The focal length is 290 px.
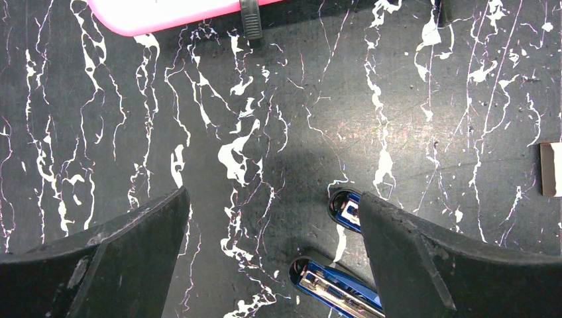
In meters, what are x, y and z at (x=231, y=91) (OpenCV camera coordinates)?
(-0.038, -0.061, 0.249)

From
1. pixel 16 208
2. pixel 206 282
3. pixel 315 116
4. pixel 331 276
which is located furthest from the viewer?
pixel 16 208

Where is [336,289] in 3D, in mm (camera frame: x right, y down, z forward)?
(45, 95, 212)

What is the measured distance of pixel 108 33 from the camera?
26.7cm

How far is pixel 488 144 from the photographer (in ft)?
0.711

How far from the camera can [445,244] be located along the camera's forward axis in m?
0.078

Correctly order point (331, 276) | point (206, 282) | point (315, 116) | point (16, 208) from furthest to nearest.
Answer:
point (16, 208) > point (206, 282) > point (315, 116) > point (331, 276)

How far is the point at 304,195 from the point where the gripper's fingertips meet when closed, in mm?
96

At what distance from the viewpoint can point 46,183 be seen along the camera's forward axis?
0.282 meters

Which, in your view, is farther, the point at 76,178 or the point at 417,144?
the point at 76,178

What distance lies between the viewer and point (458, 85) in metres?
0.219

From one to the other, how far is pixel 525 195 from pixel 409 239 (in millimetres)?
190

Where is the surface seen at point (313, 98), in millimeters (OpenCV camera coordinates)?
(31, -53, 238)

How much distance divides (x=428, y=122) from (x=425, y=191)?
0.180 feet

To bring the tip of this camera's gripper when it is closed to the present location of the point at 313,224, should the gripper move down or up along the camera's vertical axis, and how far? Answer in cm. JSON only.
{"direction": "down", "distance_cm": 3.5}

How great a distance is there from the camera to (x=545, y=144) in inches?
8.13

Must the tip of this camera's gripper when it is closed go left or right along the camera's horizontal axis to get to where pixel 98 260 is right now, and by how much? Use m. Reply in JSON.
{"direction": "left", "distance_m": 0.045}

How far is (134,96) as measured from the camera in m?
0.264

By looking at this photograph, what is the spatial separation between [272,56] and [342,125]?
8.3 cm

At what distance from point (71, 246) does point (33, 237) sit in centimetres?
29.0

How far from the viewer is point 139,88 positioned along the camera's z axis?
0.862 feet

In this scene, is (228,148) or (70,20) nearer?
(228,148)

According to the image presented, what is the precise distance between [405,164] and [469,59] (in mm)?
93

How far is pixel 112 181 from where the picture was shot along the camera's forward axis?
0.887 feet

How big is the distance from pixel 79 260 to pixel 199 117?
0.648ft

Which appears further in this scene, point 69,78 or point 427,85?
point 69,78

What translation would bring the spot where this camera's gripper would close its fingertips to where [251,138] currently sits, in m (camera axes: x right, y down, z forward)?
(-0.018, -0.037, 0.098)
